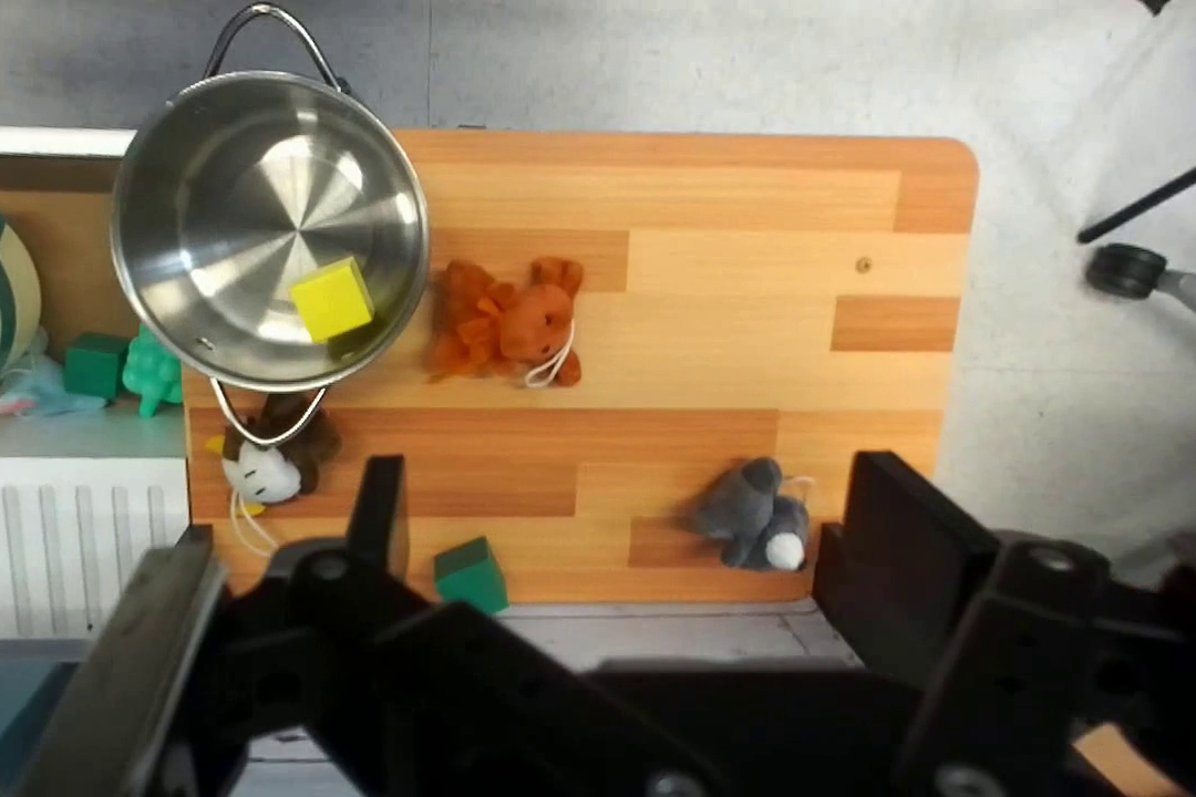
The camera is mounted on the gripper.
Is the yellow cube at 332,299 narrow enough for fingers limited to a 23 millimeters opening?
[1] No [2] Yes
[1]
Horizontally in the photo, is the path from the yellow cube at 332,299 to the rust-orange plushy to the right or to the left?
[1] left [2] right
[2]
